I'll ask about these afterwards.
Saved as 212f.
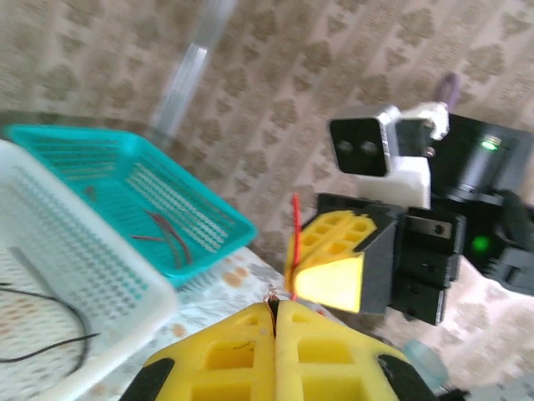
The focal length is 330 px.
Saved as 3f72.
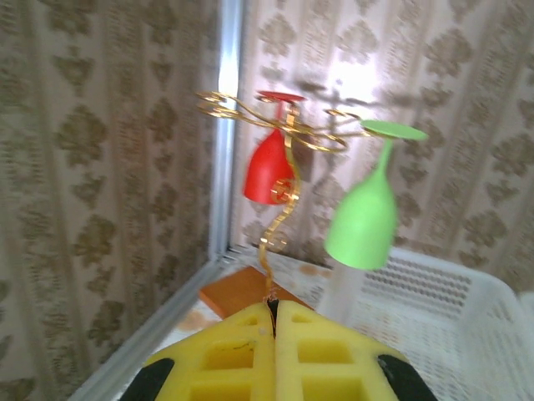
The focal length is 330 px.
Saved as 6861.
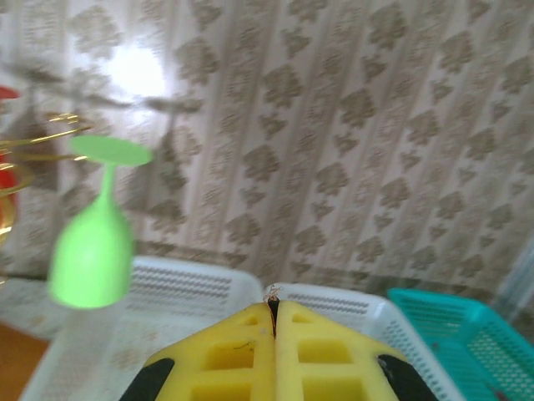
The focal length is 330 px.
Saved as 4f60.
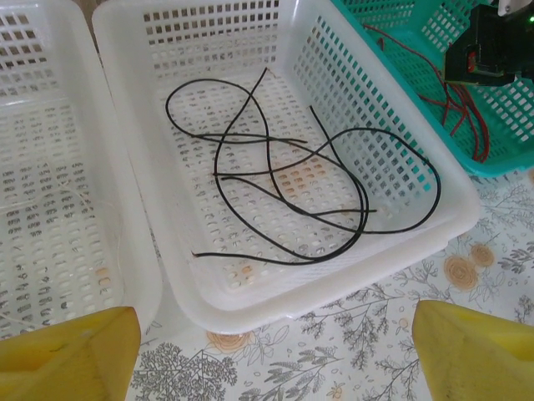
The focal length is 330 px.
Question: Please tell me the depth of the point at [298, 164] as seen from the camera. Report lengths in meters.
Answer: 0.387

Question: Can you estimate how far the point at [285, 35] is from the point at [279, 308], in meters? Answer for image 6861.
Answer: 0.505

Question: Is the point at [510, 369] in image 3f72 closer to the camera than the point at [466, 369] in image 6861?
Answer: Yes

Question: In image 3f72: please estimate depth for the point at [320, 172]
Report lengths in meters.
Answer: 0.640

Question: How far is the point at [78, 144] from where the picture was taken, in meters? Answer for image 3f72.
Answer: 0.360

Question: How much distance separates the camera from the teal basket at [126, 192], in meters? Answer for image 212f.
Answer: 0.667

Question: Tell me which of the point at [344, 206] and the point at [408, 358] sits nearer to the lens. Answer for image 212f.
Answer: point at [344, 206]

